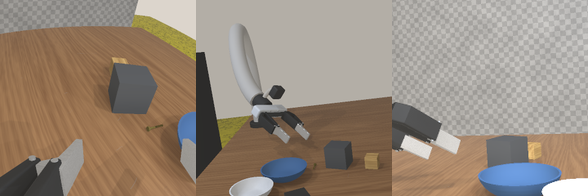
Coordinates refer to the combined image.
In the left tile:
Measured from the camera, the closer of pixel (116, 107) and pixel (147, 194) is pixel (147, 194).
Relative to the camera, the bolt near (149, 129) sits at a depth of 21.6 cm.
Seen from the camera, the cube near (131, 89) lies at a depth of 21.4 cm.
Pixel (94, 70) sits 32.3 cm from the camera.
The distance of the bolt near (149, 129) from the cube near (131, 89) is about 5.9 cm.
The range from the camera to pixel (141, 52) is 42.8 cm.
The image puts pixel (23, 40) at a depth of 39.7 cm.
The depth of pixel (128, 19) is 68.3 cm.
